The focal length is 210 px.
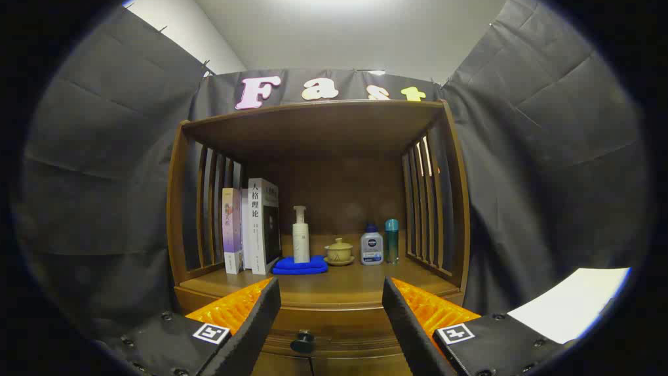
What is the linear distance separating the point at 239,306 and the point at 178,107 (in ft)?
4.764

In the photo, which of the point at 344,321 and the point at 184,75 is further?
the point at 184,75

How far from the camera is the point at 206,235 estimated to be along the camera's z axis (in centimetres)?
47.7

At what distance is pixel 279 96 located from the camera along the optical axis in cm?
139.6

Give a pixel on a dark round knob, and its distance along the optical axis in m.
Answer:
(303, 341), 0.257 m

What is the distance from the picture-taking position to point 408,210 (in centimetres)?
63.8

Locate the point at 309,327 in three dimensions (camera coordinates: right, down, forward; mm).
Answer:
(-41, 263, 281)

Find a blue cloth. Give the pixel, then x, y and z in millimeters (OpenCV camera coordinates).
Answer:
(290,264), at (-108, 218, 496)

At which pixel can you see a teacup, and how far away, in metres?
[339,251], 0.557 metres

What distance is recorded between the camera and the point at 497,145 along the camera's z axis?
94.9cm

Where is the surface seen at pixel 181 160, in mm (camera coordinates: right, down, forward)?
(-327, -71, 376)

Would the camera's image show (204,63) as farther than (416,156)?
Yes

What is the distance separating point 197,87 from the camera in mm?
1185

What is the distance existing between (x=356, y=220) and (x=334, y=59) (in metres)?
3.168

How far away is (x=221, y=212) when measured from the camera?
51.3cm

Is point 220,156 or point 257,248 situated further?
point 220,156

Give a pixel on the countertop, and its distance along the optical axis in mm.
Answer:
[337, 282], 418 mm

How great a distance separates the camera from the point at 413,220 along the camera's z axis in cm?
57.0

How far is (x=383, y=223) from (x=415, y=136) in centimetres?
32.4

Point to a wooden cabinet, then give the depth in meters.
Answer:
(318,226), 0.664 meters

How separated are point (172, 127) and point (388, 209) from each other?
49.08 inches

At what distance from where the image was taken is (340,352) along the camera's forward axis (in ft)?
0.874
